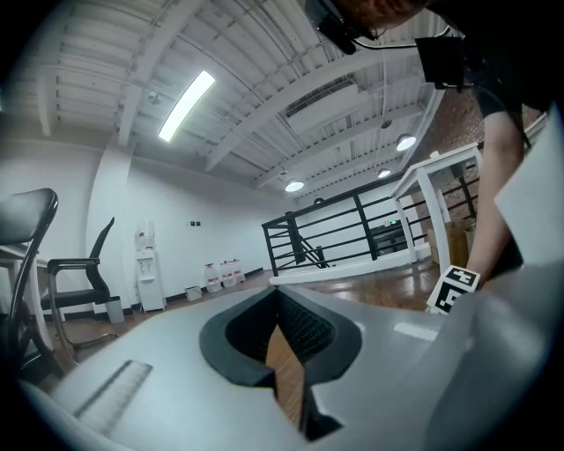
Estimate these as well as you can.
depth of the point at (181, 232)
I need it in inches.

79.5 inches, roughly.

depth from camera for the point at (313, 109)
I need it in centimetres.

175.5 centimetres or so.

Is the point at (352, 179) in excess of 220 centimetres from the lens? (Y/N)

Y

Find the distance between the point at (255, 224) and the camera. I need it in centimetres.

About 369.7 centimetres from the camera.

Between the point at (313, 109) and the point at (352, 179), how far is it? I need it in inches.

About 167.0 inches apart.

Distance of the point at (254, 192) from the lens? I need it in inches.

I'd estimate 158.5 inches.

